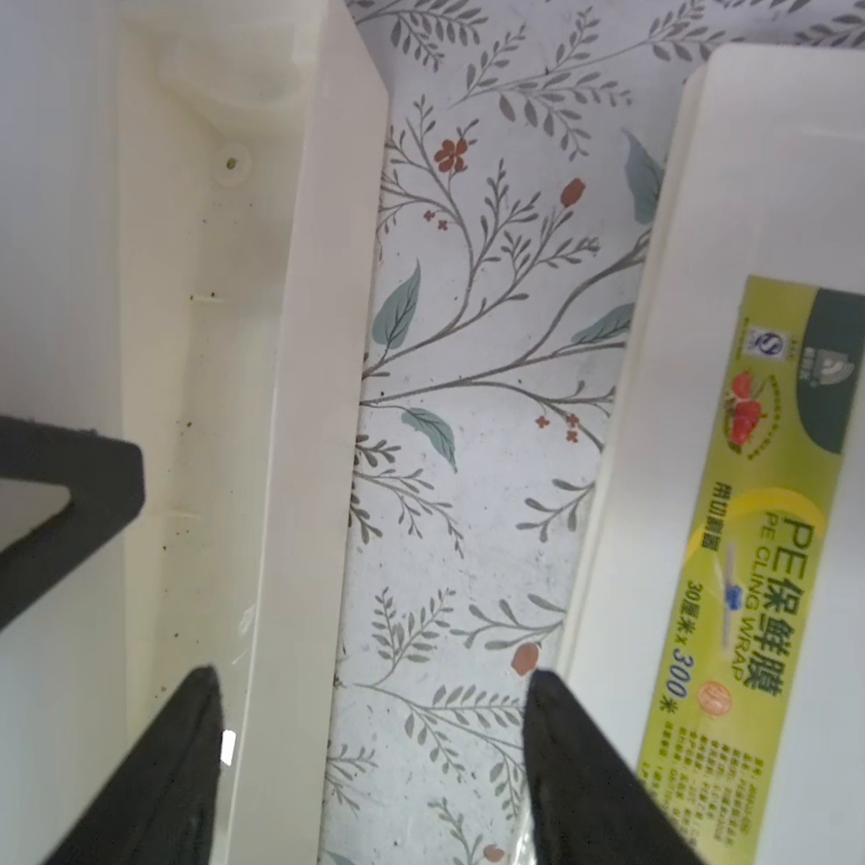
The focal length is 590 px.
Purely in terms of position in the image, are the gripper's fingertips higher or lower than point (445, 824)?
higher
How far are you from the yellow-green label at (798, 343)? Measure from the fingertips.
5.5 in
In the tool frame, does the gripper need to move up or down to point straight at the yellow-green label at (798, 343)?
up
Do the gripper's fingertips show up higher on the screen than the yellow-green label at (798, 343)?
no
